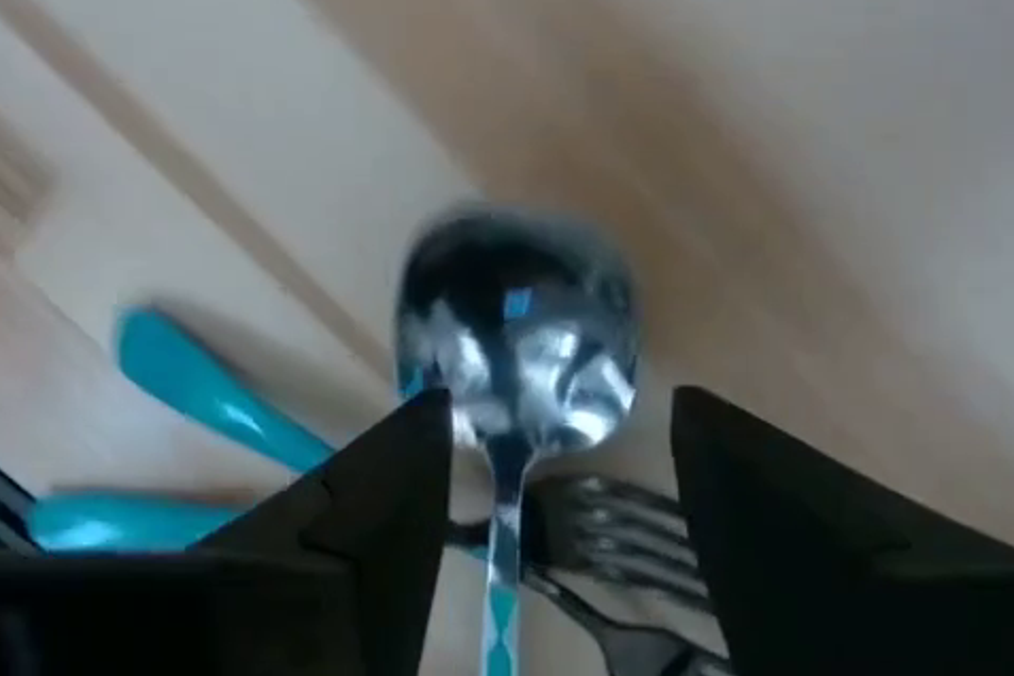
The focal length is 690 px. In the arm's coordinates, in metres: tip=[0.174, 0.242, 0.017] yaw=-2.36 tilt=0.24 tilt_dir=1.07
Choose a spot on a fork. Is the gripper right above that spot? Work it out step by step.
Fork: pixel (602, 530)
Spot straight below the gripper: (573, 398)
Error right in the picture ≈ 0.006 m
Error up in the picture ≈ -0.040 m
Picture right, in the arm's axes = (cos(yaw), sin(yaw)) = (cos(-2.36), sin(-2.36)) = (-0.710, -0.704)
Picture up, in the arm's axes = (-sin(yaw), cos(yaw)) = (0.704, -0.710)
Move = error right × picture right + error up × picture up = 0.006 × (-0.710, -0.704) + (-0.040) × (0.704, -0.710) = (-0.032, 0.024) m
Goal = tip + move = (0.174, 0.242) + (-0.032, 0.024) = (0.142, 0.266) m
Distance to move = √((-0.032)² + 0.024²) = 0.040 m
Lined up (within 0.02 m)? 0.040 ≥ 0.02, so no
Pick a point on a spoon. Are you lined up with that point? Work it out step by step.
Spoon: pixel (519, 347)
Spot straight below the gripper: (573, 398)
Error right in the picture ≈ -0.009 m
Error up in the picture ≈ 0.008 m
Picture right, in the arm's axes = (cos(yaw), sin(yaw)) = (cos(-2.36), sin(-2.36)) = (-0.710, -0.704)
Picture up, in the arm's axes = (-sin(yaw), cos(yaw)) = (0.704, -0.710)
Move = error right × picture right + error up × picture up = -0.009 × (-0.710, -0.704) + 0.008 × (0.704, -0.710) = (0.012, 0.001) m
Goal = tip + move = (0.174, 0.242) + (0.012, 0.001) = (0.186, 0.243) m
Distance to move = √(0.012² + 0.001²) = 0.012 m
Lined up (within 0.02 m)? 0.012 < 0.02, so yes
